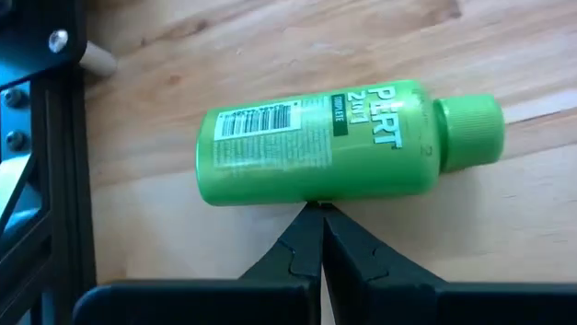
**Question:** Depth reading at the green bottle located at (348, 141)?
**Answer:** ~8.6 cm

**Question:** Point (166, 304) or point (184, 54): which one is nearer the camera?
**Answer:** Point (166, 304)

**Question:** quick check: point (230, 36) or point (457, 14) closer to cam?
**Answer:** Point (457, 14)

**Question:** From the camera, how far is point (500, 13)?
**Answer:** ~11.2 cm

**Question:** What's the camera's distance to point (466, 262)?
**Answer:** ~10.7 cm

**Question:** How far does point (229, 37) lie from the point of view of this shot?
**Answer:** ~13.6 cm

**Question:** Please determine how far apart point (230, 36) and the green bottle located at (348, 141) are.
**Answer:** ~8.4 cm

